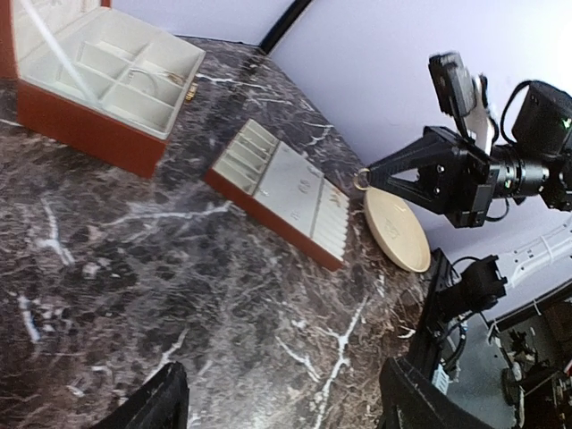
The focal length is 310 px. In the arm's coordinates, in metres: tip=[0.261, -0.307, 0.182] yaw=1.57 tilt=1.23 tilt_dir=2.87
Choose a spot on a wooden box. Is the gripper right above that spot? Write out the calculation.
Wooden box: at (118, 62)
Going straight down, the gripper lands at: (155, 403)
Error right in the image ≈ -0.165 m
Error up in the image ≈ 0.350 m
Image right, in the arm's axes = (cos(yaw), sin(yaw)) = (cos(1.57), sin(1.57)) = (0.001, 1.000)
Image up, in the arm's axes = (-sin(yaw), cos(yaw)) = (-1.000, 0.001)
Move = error right × image right + error up × image up = -0.165 × (0.001, 1.000) + 0.350 × (-1.000, 0.001) = (-0.350, -0.165) m
New position = tip + move = (0.261, -0.307) + (-0.350, -0.165) = (-0.089, -0.472) m
Length of the move = √((-0.350)² + (-0.165)²) = 0.387 m
Lined up (within 0.02 m)? 0.387 ≥ 0.02, so no
